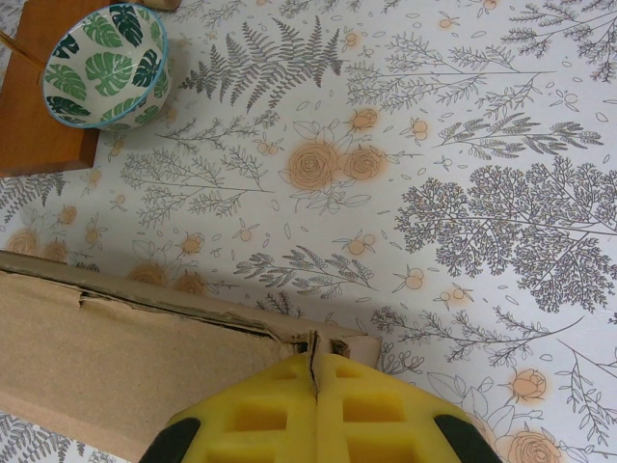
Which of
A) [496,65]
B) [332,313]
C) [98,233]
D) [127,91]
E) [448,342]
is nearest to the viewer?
[448,342]

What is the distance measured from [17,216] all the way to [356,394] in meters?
0.424

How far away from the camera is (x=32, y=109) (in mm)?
377

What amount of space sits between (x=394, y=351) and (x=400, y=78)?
0.215m

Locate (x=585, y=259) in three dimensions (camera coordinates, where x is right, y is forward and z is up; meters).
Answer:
(0.178, 0.242, -0.019)

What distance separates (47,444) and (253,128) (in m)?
0.306

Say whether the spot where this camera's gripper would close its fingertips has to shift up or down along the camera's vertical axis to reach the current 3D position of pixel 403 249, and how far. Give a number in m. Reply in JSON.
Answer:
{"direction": "up", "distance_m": 0.023}

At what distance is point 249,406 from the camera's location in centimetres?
7.1

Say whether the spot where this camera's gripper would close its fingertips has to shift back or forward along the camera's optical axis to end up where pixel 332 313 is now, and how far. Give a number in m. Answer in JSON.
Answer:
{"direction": "forward", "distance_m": 0.178}

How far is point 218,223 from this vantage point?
1.027 ft

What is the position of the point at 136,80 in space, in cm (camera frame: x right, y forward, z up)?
(-17.1, 36.4, 14.7)

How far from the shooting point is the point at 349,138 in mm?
305

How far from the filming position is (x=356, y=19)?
33.4 cm

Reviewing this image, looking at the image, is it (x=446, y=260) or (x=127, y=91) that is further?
(x=127, y=91)

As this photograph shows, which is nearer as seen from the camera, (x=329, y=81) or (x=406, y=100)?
(x=406, y=100)

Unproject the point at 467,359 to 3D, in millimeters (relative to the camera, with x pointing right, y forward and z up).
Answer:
(101, 243, -83)

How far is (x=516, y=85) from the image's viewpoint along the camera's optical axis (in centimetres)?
28.4

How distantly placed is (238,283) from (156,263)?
0.078 m

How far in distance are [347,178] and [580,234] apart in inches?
6.45

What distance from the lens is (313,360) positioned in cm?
8.6

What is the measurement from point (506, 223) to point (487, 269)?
0.117 feet

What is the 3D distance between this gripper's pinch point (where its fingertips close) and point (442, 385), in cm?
18.3

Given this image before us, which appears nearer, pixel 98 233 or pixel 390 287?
pixel 390 287

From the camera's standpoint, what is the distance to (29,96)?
382 millimetres

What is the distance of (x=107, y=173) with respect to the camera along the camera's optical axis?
356mm

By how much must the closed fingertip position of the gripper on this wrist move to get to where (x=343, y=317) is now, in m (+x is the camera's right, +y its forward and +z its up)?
(0.022, 0.175, -0.026)

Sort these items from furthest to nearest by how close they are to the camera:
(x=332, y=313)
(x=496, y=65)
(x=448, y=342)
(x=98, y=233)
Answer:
(x=98, y=233) → (x=496, y=65) → (x=332, y=313) → (x=448, y=342)
